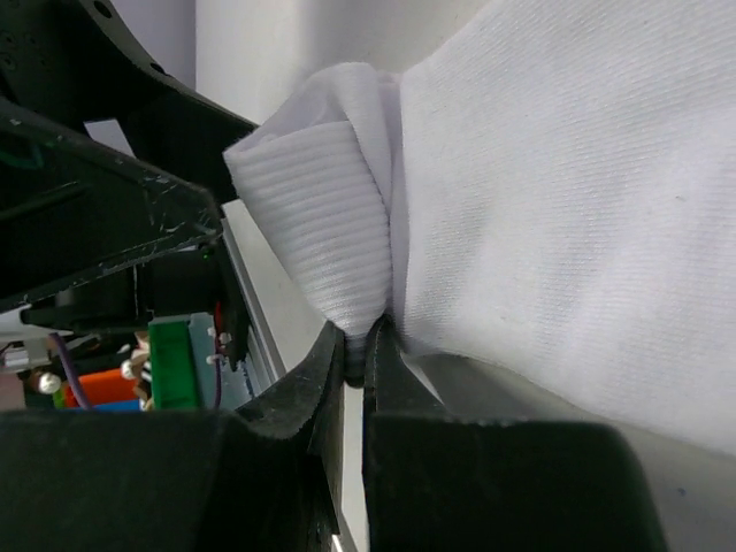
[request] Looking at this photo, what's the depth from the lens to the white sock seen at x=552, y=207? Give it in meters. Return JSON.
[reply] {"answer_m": 0.094}
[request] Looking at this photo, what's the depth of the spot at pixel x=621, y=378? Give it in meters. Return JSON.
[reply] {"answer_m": 0.084}
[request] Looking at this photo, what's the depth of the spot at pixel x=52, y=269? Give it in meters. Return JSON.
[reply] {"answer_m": 0.128}
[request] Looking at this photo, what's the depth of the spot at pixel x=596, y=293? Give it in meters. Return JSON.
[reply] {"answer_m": 0.086}
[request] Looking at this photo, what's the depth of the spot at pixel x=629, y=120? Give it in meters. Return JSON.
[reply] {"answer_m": 0.079}
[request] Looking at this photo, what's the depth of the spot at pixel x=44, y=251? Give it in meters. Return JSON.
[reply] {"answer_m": 0.127}
